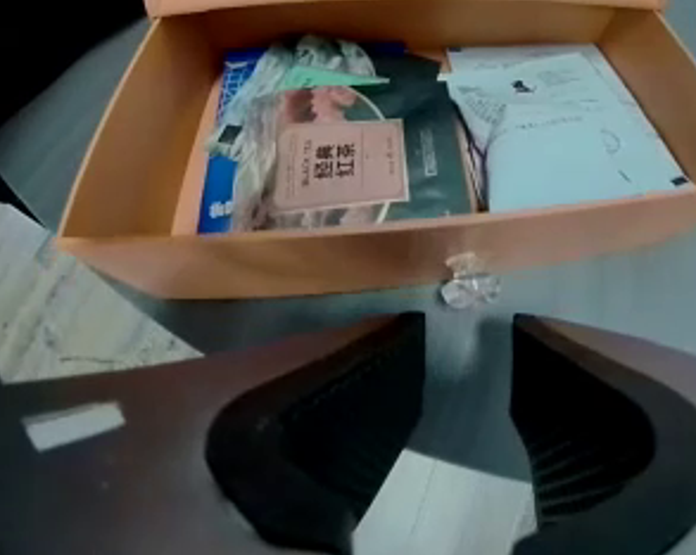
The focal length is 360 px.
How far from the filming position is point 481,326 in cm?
13.6

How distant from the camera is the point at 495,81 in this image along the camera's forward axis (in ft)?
0.487

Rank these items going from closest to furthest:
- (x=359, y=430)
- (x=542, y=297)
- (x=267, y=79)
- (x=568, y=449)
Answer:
(x=568, y=449) < (x=359, y=430) < (x=542, y=297) < (x=267, y=79)

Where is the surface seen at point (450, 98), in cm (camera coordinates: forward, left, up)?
(14.9, -4.5, 8.3)

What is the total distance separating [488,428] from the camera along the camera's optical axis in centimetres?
12.9

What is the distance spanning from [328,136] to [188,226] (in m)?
0.077

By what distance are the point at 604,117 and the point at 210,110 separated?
0.212 m

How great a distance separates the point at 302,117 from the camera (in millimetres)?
150

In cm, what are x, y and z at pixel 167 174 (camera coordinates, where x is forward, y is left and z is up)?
(16.5, 8.5, 4.2)

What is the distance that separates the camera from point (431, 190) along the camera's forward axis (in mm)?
136

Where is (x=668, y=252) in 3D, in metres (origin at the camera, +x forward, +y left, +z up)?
(0.125, -0.144, 0.000)

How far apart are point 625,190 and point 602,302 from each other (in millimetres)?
51

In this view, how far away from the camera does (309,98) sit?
0.153 meters

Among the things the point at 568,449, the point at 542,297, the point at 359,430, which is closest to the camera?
the point at 568,449

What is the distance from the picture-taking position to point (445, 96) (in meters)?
0.149

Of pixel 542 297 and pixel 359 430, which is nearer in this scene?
pixel 359 430

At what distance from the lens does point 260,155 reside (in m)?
0.152

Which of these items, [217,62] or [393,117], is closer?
[393,117]

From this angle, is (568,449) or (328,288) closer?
(568,449)

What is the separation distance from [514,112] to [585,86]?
0.168 ft

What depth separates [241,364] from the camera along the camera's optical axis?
10.0 centimetres

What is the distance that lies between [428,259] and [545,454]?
0.244 feet

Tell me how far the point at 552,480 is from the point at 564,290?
7.3cm
